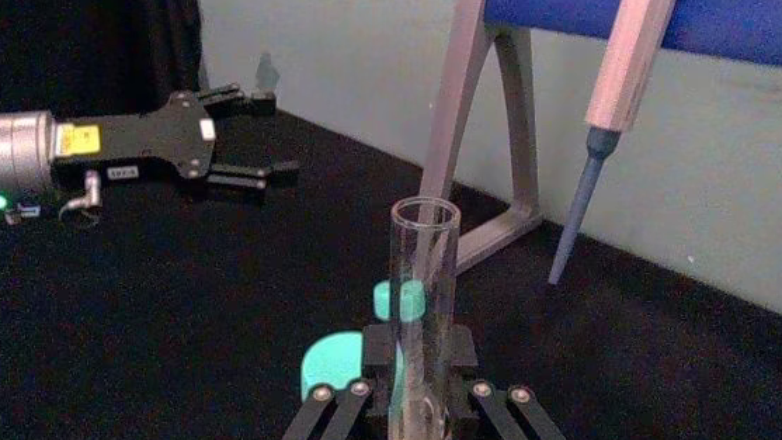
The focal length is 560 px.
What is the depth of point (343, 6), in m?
0.676
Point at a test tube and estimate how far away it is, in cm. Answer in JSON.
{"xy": [417, 401], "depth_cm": 14.0}
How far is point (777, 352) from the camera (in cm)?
36.8
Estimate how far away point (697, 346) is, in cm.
37.5
